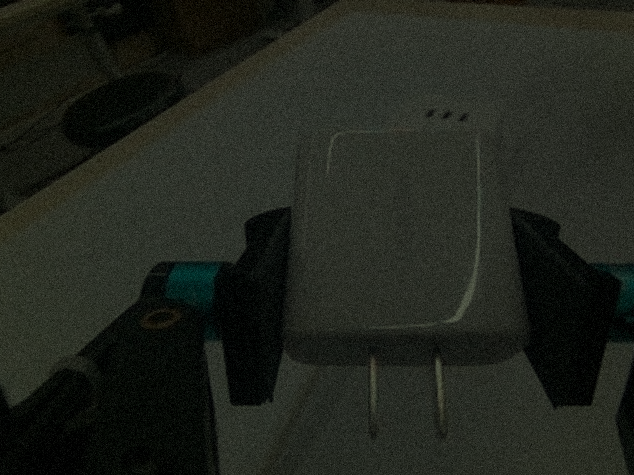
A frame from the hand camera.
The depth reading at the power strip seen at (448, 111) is 0.35 m.
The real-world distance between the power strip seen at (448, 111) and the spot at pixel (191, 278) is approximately 0.32 m.
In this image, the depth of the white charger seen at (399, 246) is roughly 0.09 m.
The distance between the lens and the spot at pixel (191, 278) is 0.08 m.
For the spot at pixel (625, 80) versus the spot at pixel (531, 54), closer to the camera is the spot at pixel (625, 80).
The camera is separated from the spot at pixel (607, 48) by 0.44 m.
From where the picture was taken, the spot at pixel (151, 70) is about 2.78 m away.
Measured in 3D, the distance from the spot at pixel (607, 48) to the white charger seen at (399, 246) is 0.51 m.
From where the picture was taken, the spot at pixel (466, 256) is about 0.09 m away.
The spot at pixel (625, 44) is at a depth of 0.45 m.
